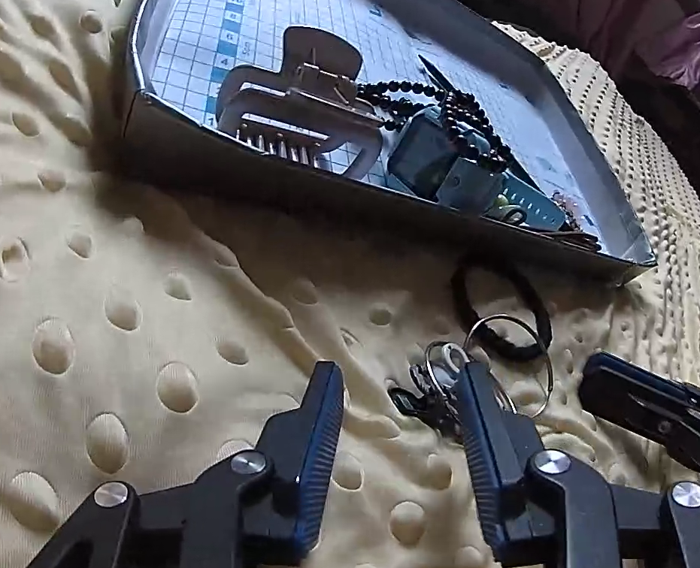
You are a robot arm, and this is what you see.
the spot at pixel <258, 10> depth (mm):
219
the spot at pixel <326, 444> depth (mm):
92
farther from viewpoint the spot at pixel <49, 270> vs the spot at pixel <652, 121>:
spot at pixel <652, 121>
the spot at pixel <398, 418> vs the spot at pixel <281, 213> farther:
spot at pixel <281, 213>
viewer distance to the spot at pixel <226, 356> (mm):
111
